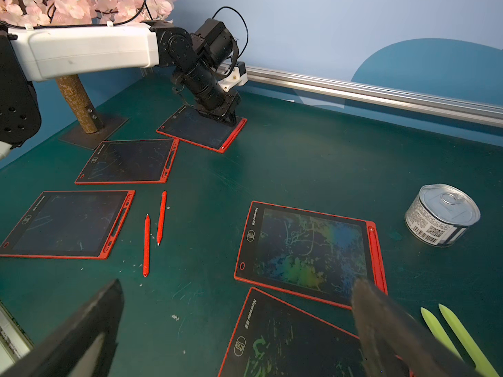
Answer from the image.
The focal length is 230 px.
The red stylus at (147, 222): nearer than 80 centimetres to the end effector's fingertips?
Yes
